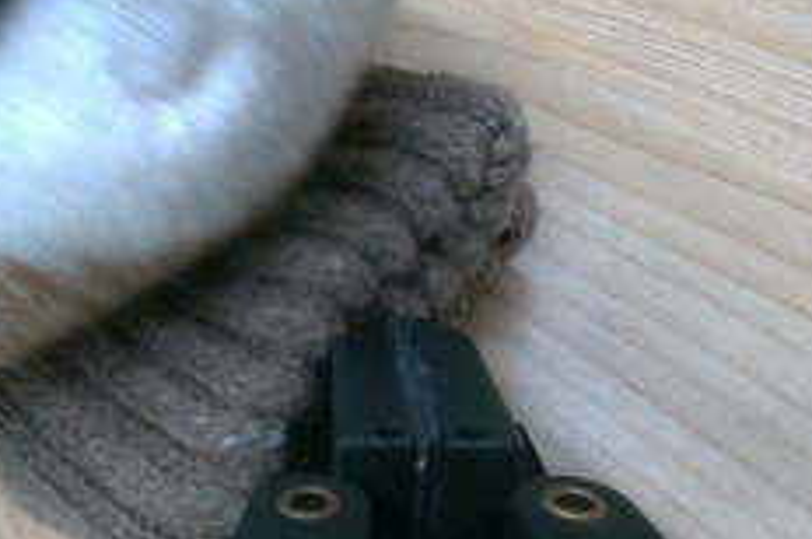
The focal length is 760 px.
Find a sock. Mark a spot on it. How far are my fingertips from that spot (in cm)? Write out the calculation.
Where the fingertips would meet: pixel (380, 393), depth: about 11.2 cm
Sock: pixel (124, 428), depth: about 8.5 cm
Ahead = object depth - fingertip depth = 8.5 - 11.2 = -2.7 cm
Right of the fingertips: about -3.1 cm
Down from the fingertips: about 0.2 cm
Total distance = sqrt(ahead^2 + right^2 + down^2) = sqrt((-2.7)^2 + (-3.1)^2 + 0.2^2) = 4.1 cm
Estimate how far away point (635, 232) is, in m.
0.140
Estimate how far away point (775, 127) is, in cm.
14.6
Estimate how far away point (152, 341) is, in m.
0.088
